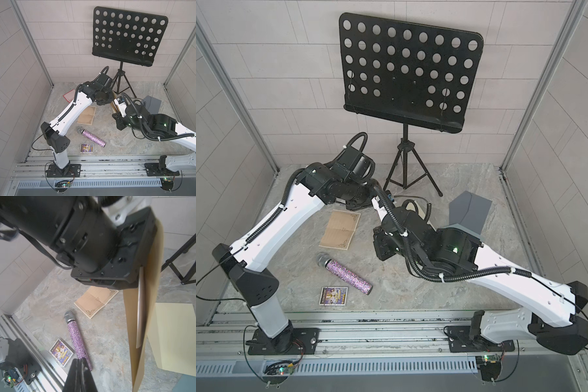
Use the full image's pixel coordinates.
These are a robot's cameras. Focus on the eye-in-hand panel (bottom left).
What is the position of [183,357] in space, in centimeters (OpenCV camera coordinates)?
(25.7, 18.5, 38.3)

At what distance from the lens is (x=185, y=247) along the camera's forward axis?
358mm

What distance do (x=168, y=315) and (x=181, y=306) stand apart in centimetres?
6.1

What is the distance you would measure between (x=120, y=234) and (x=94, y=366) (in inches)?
15.93

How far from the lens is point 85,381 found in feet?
0.211

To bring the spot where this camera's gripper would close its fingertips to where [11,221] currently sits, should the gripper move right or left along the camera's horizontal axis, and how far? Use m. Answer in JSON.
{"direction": "left", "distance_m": 0.052}

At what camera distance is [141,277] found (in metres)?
0.129

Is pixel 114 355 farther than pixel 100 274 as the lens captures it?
Yes

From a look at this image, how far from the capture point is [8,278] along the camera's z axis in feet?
1.753

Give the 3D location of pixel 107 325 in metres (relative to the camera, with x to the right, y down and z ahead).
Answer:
(0.036, 0.124, 0.461)

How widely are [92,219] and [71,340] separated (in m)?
0.436

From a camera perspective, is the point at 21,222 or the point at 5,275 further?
the point at 5,275

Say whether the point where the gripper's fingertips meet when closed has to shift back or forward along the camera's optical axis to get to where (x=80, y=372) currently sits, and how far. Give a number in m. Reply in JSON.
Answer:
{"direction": "back", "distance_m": 0.019}

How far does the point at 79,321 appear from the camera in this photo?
1.593ft

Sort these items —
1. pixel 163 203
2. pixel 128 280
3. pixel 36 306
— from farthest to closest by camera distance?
pixel 36 306 → pixel 163 203 → pixel 128 280

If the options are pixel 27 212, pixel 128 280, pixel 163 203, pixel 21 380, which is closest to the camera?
pixel 27 212

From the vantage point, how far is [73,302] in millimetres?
543

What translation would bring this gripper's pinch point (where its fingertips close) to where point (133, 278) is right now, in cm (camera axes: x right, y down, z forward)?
(4.7, -6.9, 1.9)

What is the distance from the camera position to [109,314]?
1.590 feet

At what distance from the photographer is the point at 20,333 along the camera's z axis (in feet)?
1.593

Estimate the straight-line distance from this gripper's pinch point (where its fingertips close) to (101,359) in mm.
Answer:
352

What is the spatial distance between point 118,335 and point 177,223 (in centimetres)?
49.6

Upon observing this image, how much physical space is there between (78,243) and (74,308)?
0.448 meters

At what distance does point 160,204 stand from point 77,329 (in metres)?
0.582

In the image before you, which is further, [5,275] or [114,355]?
[5,275]

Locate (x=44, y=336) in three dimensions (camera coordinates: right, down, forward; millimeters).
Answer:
(-251, 184, 469)

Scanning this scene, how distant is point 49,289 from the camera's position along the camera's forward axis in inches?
23.99
